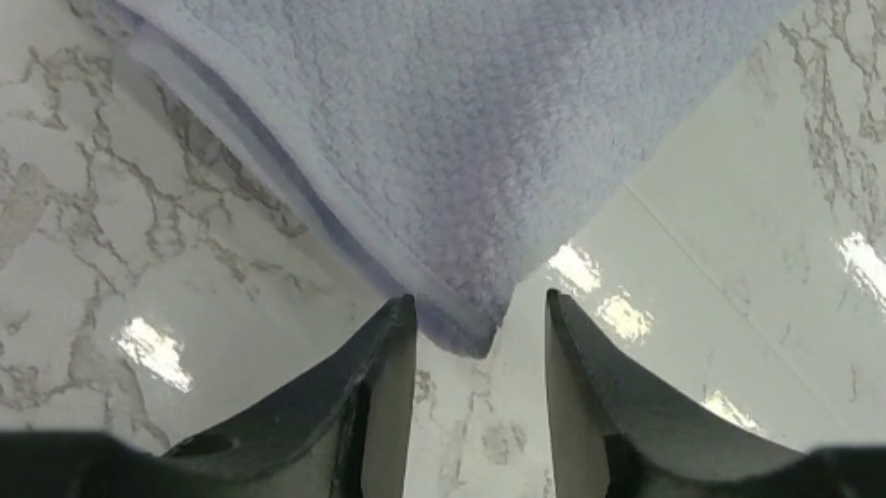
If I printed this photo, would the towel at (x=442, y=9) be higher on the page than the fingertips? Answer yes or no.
Yes.
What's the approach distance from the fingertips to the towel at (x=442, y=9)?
2.5 inches.
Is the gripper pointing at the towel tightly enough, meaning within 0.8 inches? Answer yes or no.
No.
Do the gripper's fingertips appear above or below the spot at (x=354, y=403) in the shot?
Above.
